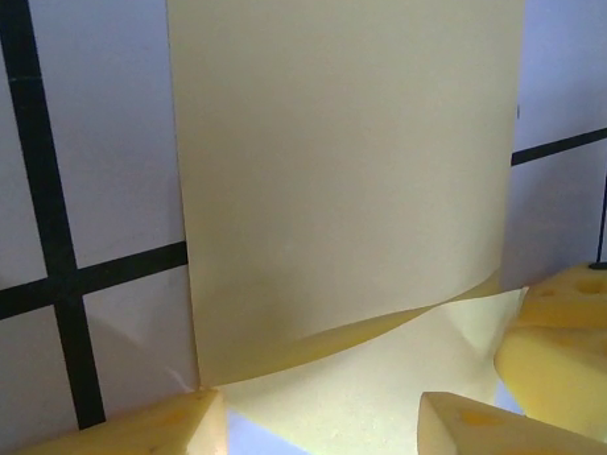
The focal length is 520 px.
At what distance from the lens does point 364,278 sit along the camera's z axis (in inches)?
4.52

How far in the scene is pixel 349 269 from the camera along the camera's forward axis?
0.111 meters

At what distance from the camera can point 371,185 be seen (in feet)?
0.362

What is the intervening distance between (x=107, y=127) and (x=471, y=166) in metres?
0.094

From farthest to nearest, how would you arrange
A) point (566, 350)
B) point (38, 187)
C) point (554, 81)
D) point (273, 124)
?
point (554, 81)
point (566, 350)
point (273, 124)
point (38, 187)

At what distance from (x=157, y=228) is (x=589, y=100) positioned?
15.9cm

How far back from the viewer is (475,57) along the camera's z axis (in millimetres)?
127

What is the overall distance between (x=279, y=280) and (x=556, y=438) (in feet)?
0.170

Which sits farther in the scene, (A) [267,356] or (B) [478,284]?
(B) [478,284]

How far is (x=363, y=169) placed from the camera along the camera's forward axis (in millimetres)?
108

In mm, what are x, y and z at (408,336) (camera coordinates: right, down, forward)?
(26, 27, 130)

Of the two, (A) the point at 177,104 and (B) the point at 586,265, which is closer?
(A) the point at 177,104

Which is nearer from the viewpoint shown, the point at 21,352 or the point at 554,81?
the point at 21,352

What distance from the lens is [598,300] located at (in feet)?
0.495

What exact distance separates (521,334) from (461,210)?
4.0 cm

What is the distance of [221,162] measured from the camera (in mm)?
85

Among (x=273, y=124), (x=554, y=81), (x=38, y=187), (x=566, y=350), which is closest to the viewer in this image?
(x=38, y=187)

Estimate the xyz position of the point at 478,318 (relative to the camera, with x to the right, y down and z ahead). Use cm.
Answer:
(5.1, 2.6, 15.0)

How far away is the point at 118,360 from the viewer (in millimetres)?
80

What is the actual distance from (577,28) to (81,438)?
17.2 centimetres

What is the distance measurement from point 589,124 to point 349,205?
0.120m

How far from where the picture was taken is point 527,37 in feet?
0.462

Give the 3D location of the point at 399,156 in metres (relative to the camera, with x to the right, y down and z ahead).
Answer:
(0.021, -0.016, 0.115)
